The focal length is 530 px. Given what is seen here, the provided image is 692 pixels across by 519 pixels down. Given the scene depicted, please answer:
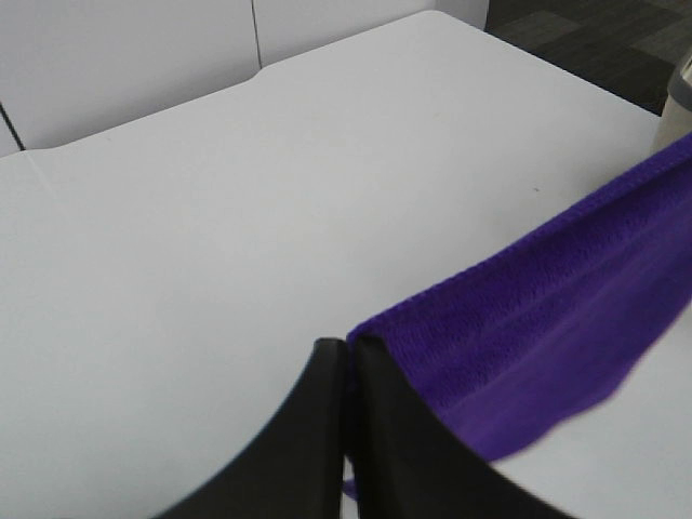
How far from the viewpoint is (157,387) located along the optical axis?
47.3 cm

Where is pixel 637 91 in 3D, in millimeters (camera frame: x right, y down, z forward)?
(1237, -613, 2275)

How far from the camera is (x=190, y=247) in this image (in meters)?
0.60

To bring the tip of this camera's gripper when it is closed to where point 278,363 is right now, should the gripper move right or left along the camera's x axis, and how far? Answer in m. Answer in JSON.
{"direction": "left", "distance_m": 0.060}

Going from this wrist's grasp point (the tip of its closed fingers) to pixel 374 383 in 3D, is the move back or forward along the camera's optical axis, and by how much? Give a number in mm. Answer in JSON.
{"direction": "back", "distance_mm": 27}

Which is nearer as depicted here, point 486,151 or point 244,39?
point 486,151

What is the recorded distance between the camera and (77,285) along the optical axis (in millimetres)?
561

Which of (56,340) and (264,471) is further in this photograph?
(56,340)

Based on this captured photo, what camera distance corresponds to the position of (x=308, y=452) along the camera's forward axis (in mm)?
74

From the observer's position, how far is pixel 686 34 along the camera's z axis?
8.615ft

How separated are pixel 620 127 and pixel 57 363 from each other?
74.2 cm

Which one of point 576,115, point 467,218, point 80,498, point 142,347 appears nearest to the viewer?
point 80,498

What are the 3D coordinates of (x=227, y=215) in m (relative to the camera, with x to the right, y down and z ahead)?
(-0.137, -0.024, 0.628)

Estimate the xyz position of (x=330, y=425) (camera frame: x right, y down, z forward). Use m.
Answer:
(-0.002, 0.029, 0.083)

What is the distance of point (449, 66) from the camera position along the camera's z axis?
86.5cm

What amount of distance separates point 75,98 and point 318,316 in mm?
486

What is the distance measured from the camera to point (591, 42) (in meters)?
2.58

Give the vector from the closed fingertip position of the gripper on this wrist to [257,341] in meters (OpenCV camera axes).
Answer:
(-0.082, 0.067, 0.385)

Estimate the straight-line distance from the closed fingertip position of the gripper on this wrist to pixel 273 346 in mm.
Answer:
393

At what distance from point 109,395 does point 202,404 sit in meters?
0.08

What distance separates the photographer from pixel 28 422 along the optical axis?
0.45 m

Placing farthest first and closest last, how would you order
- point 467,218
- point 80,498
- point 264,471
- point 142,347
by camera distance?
point 467,218, point 142,347, point 80,498, point 264,471

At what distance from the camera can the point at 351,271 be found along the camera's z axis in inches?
22.24

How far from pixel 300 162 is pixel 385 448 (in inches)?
25.02

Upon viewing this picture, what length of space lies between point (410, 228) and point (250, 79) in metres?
0.40

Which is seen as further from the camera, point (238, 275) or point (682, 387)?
point (238, 275)

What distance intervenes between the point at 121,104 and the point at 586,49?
2.39 metres
